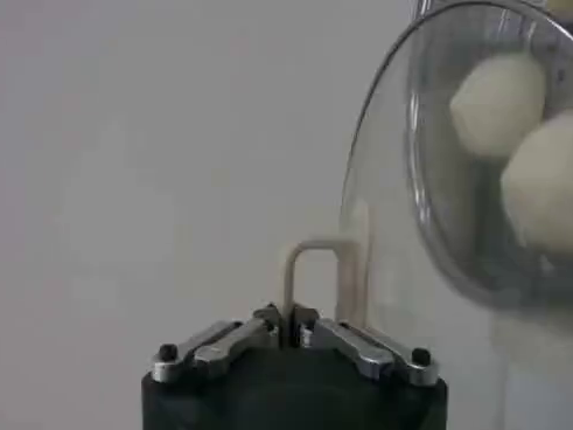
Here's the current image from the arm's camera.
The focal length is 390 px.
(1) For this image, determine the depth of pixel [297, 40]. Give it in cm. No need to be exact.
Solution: About 51 centimeters.
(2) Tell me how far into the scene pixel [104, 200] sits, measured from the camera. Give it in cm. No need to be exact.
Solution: About 53 centimeters.
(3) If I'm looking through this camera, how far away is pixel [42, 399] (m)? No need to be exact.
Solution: About 0.55 meters.
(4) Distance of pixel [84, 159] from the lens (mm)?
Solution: About 519 millimeters.
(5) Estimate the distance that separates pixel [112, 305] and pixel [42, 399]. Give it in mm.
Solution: About 182 millimeters.
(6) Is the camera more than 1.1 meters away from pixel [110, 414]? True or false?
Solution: False.
